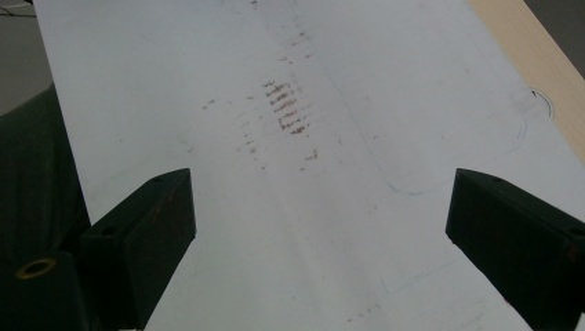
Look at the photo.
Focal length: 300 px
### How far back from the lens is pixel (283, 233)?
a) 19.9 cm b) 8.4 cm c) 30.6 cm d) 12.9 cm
c

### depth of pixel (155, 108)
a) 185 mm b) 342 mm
b

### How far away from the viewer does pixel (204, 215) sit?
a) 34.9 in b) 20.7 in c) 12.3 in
c

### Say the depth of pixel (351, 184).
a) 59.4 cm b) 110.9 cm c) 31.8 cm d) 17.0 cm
c

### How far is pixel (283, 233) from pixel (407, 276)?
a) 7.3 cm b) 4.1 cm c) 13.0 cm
c

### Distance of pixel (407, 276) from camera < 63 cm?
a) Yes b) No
a

